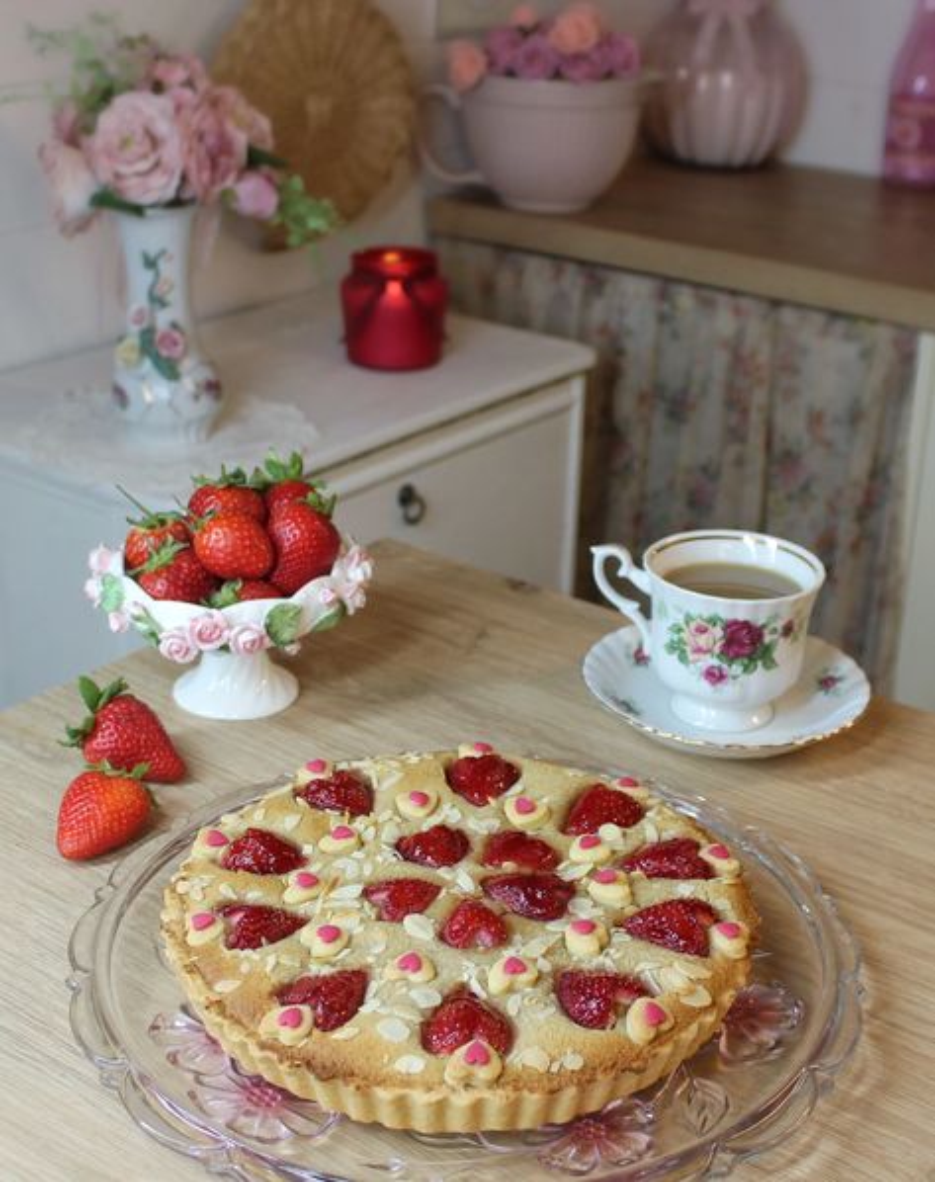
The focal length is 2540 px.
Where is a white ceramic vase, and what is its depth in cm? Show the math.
Location: (163, 337)
Opposite edges: (153, 208), (169, 449)
Apparent span = sqrt((169 - 153)^2 + (449 - 208)^2) = 242 px
Real span ≈ 16.8 cm
Distance from the camera = focal length * real span / apparent span = 2540 * 16.8 / 242 = 176.3 cm
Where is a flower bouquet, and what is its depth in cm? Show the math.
Location: (153, 196)
Opposite edges: (141, 38), (192, 437)
Apparent span = sqrt((192 - 141)^2 + (437 - 38)^2) = 402 px
Real span ≈ 27.6 cm
Distance from the camera = focal length * real span / apparent span = 2540 * 27.6 / 402 = 174.4 cm
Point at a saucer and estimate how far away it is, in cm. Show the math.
Location: (779, 736)
Opposite edges: (588, 686), (862, 710)
Apparent span = sqrt((862 - 588)^2 + (710 - 686)^2) = 275 px
Real span ≈ 14.4 cm
Distance from the camera = focal length * real span / apparent span = 2540 * 14.4 / 275 = 133.0 cm
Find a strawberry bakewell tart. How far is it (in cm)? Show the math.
Location: (459, 939)
Opposite edges: (163, 928), (750, 939)
Apparent span = sqrt((750 - 163)^2 + (939 - 928)^2) = 587 px
Real span ≈ 25.2 cm
Distance from the camera = focal length * real span / apparent span = 2540 * 25.2 / 587 = 109.0 cm
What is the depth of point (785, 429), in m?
2.144
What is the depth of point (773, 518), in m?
2.192
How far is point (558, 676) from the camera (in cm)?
135.9
